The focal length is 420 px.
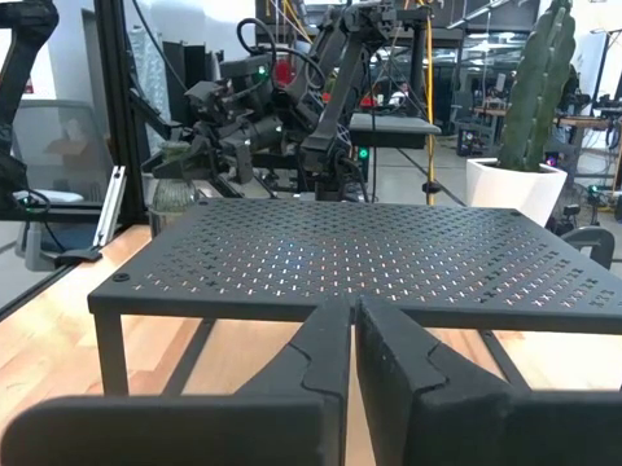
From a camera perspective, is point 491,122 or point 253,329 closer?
point 253,329

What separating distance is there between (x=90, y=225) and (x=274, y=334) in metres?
0.53

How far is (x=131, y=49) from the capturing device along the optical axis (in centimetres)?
71.3

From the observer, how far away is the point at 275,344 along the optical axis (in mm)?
428

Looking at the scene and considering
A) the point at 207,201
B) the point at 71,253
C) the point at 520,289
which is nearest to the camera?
the point at 520,289

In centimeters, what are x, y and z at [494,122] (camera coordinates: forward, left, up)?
(494.0, -216.3, 130.6)

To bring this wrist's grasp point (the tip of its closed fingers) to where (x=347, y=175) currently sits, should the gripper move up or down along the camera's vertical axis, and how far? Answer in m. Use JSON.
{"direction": "up", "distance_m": 0.118}

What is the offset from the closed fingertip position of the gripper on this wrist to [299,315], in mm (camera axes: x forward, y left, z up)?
(119, 17, -25)

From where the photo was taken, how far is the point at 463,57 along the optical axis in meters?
4.90

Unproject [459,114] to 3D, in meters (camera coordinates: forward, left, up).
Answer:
(5.047, -1.784, 1.425)

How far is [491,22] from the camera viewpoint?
184.63 inches

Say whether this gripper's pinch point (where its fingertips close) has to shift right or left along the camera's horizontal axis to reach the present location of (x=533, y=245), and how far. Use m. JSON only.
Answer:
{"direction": "right", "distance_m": 0.160}

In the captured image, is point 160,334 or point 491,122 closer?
point 160,334

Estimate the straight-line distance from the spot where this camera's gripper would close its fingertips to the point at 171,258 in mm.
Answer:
203

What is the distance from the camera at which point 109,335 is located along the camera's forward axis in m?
0.24

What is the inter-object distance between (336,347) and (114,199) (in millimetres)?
725

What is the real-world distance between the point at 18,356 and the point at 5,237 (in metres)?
3.28

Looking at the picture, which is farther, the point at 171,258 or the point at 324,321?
the point at 171,258

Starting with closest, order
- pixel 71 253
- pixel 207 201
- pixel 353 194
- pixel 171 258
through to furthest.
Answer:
pixel 171 258
pixel 207 201
pixel 71 253
pixel 353 194

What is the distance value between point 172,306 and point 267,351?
0.21 meters

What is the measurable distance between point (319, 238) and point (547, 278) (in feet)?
0.52

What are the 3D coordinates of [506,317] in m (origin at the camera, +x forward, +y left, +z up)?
(0.223, -0.104, -0.045)

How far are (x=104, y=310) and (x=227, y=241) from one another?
10.5 cm

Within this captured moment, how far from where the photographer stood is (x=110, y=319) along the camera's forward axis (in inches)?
9.29

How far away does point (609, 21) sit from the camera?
11.754 ft

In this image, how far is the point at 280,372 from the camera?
63mm

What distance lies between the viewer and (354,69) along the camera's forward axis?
711 mm
